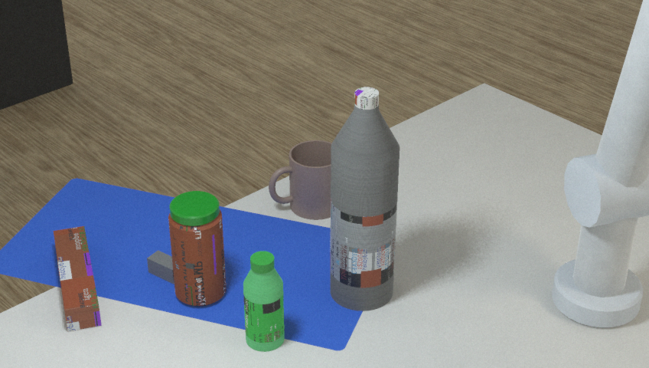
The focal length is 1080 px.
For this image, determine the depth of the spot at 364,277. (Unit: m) 1.44 meters
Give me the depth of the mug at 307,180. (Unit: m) 1.62 meters
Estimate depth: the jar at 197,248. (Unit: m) 1.42 meters
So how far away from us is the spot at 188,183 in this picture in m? 3.19 meters
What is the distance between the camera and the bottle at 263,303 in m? 1.36 meters
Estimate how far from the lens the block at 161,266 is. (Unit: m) 1.52 meters
